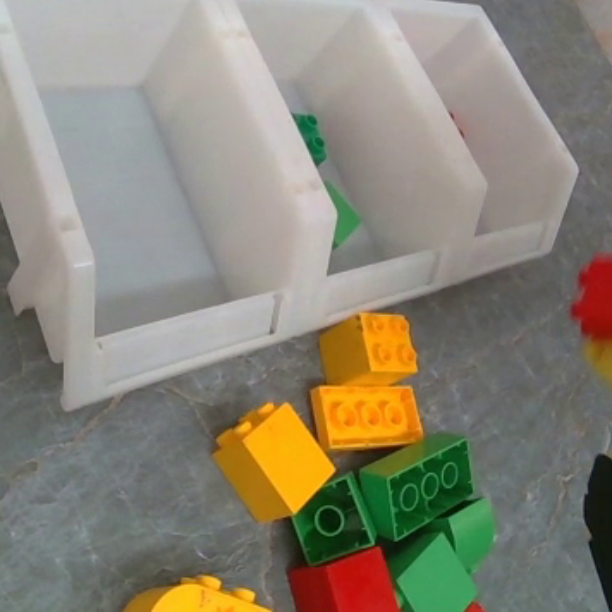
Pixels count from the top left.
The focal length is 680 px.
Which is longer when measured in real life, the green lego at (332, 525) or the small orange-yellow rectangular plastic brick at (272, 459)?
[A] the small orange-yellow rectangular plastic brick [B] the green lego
A
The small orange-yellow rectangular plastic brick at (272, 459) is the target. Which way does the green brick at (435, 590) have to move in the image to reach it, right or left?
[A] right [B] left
B
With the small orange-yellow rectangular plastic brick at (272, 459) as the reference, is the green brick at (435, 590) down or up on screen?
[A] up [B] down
B
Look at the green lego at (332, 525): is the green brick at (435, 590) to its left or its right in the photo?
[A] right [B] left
A
